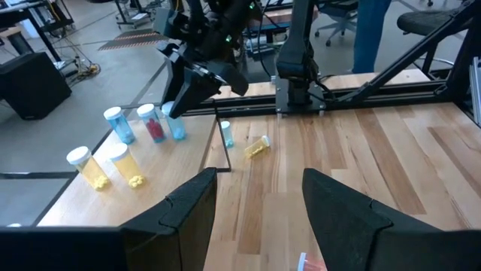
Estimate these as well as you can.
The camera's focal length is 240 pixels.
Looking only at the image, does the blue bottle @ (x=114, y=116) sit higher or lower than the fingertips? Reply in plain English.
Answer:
In the image, the blue bottle @ (x=114, y=116) appears higher than the fingertips.
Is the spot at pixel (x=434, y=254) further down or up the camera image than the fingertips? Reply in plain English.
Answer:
The spot at pixel (x=434, y=254) is further down in the camera image.
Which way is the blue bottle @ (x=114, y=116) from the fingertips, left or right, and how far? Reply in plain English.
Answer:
Around 0.210 m left.
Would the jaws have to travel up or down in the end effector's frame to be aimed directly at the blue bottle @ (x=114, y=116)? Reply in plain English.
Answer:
Go down.
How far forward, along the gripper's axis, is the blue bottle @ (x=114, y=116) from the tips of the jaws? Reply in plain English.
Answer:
That'd be 0.269 m.
